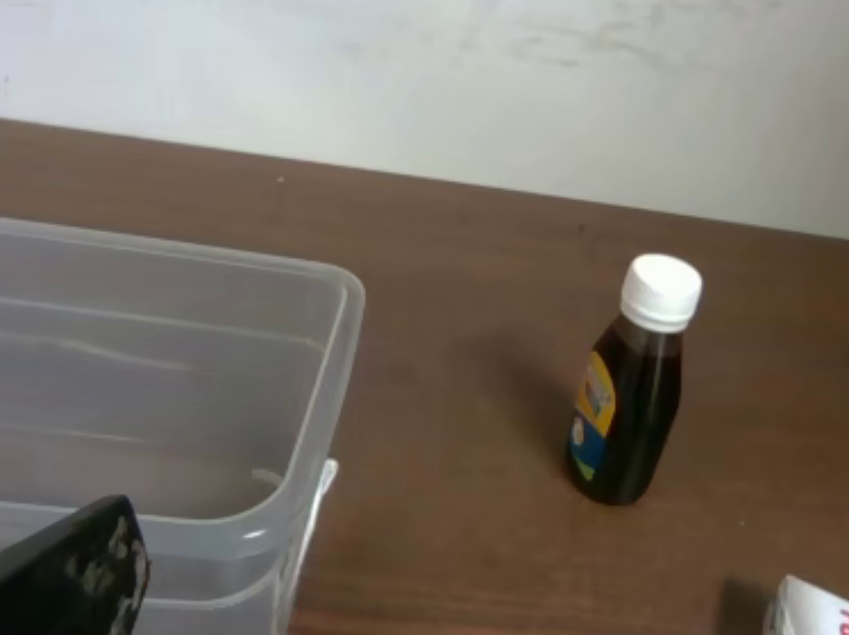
The horizontal direction the dark bottle at (625, 416) must move in the image to reach the container at (35, 368) is left.
The container at (35, 368), when compared with the white cap at (666, 282) in the photo, sits on the left.
The vertical direction in the picture that takes the dark bottle at (625, 416) to the white cap at (666, 282) is up.
